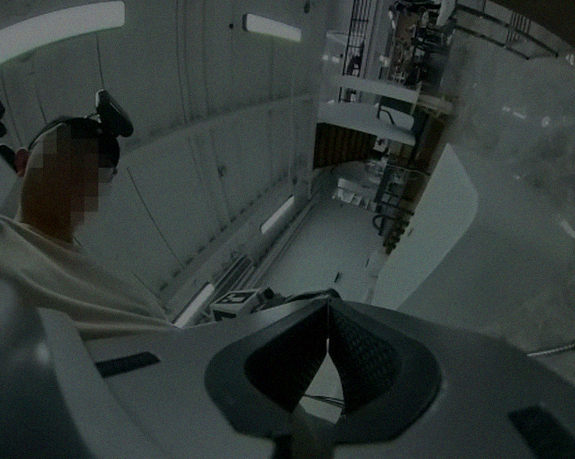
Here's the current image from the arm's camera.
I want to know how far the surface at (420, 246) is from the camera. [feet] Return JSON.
{"estimate_ft": 3.1}
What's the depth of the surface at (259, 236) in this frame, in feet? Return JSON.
{"estimate_ft": 12.4}
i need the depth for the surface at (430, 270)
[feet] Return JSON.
{"estimate_ft": 2.3}
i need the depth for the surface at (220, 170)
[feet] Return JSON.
{"estimate_ft": 8.2}
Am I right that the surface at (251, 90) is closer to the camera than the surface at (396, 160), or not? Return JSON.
{"estimate": true}
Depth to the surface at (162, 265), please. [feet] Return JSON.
{"estimate_ft": 7.4}
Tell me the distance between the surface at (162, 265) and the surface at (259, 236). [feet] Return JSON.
{"estimate_ft": 6.1}
